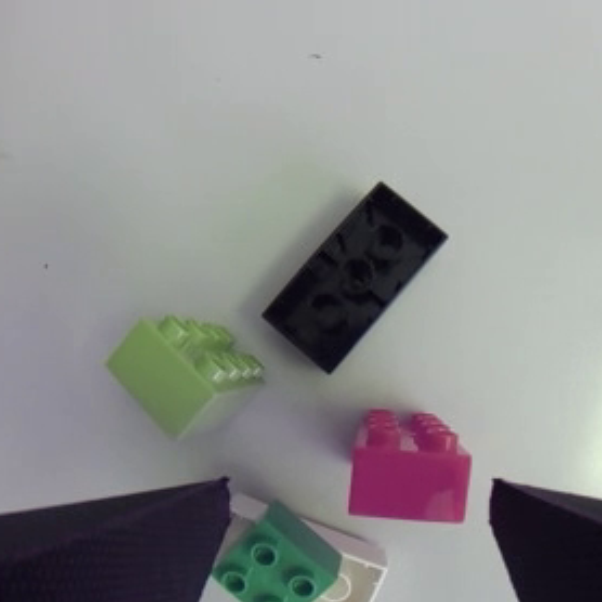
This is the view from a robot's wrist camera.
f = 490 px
Between the white plate brick at column 349, row 600 and the red brick at column 412, row 466, the one more in the foreground is the red brick.
Out of the green brick at column 273, row 574 and the lime brick at column 187, row 373, closest to the camera is the lime brick.
As the crow flies, the green brick at column 273, row 574 to the lime brick at column 187, row 373 is 7.1 centimetres.
